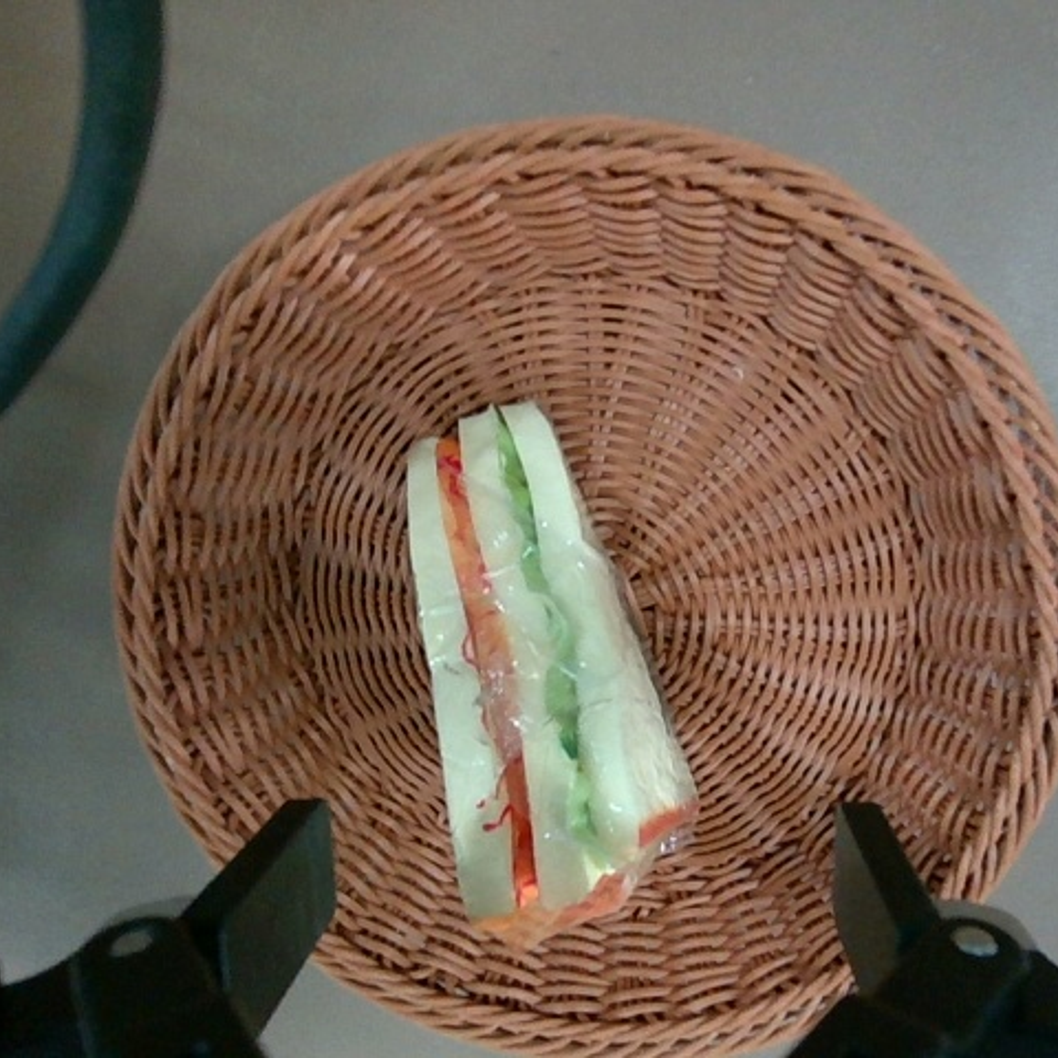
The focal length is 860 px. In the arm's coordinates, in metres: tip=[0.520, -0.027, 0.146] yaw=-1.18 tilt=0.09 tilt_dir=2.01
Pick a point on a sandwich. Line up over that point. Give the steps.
Sandwich: at (536, 655)
Going straight down, the gripper lands at: (619, 724)
Error right in the picture ≈ -0.021 m
Error up in the picture ≈ 0.014 m
Picture right, in the arm's axes = (cos(yaw), sin(yaw)) = (cos(-1.18), sin(-1.18)) = (0.381, -0.925)
Picture up, in the arm's axes = (-sin(yaw), cos(yaw)) = (0.925, 0.381)
Move = error right × picture right + error up × picture up = -0.021 × (0.381, -0.925) + 0.014 × (0.925, 0.381) = (0.005, 0.025) m
Target = tip + move = (0.520, -0.027) + (0.005, 0.025) = (0.525, -0.002) m
Length of the move = √(0.005² + 0.025²) = 0.025 m
Lined up before the move (within 0.02 m)? 0.025 ≥ 0.02, so no
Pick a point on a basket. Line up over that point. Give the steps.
Basket: at (889, 441)
Going straight down, the gripper lands at: (619, 724)
Error right in the picture ≈ 0.078 m
Error up in the picture ≈ 0.063 m
Picture right, in the arm's axes = (cos(yaw), sin(yaw)) = (cos(-1.18), sin(-1.18)) = (0.381, -0.925)
Picture up, in the arm's axes = (-sin(yaw), cos(yaw)) = (0.925, 0.381)
Move = error right × picture right + error up × picture up = 0.078 × (0.381, -0.925) + 0.063 × (0.925, 0.381) = (0.088, -0.048) m
Target = tip + move = (0.520, -0.027) + (0.088, -0.048) = (0.608, -0.075) m
Length of the move = √(0.088² + (-0.048)²) = 0.100 m
Lined up before the move (within 0.02 m)? 0.100 ≥ 0.02, so no
